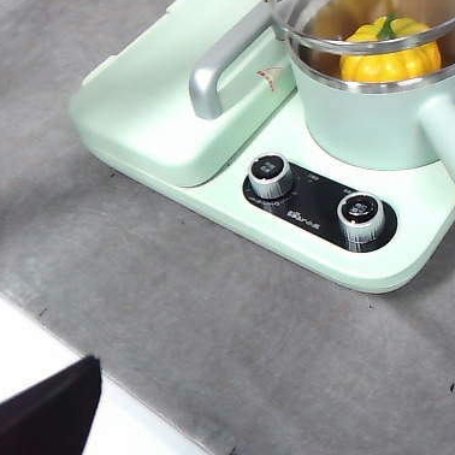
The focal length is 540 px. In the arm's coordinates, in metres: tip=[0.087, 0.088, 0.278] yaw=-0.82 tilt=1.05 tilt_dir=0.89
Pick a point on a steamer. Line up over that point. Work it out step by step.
Steamer: at (388, 123)
Spot straight below the gripper: below the picture
Offset right in the picture ≈ 0.028 m
Offset up in the picture ≈ 0.250 m
Picture right, in the arm's axes = (cos(yaw), sin(yaw)) = (cos(-0.82), sin(-0.82)) = (0.682, -0.731)
Picture up, in the arm's axes = (-sin(yaw), cos(yaw)) = (0.731, 0.682)
Move = offset right × picture right + offset up × picture up = 0.028 × (0.682, -0.731) + 0.250 × (0.731, 0.682) = (0.202, 0.150) m
Target = tip + move = (0.087, 0.088) + (0.202, 0.150) = (0.289, 0.238) m
Length of the move = √(0.202² + 0.150²) = 0.252 m
Lined up before the move (within 0.02 m)? 0.252 ≥ 0.02, so no
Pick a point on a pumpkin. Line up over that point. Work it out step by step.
Pumpkin: at (390, 55)
Spot straight below the gripper: below the picture
Offset right in the picture ≈ 0.037 m
Offset up in the picture ≈ 0.315 m
Picture right, in the arm's axes = (cos(yaw), sin(yaw)) = (cos(-0.82), sin(-0.82)) = (0.682, -0.731)
Picture up, in the arm's axes = (-sin(yaw), cos(yaw)) = (0.731, 0.682)
Move = offset right × picture right + offset up × picture up = 0.037 × (0.682, -0.731) + 0.315 × (0.731, 0.682) = (0.255, 0.188) m
Target = tip + move = (0.087, 0.088) + (0.255, 0.188) = (0.342, 0.276) m
Length of the move = √(0.255² + 0.188²) = 0.317 m
Lined up before the move (within 0.02 m)? 0.317 ≥ 0.02, so no
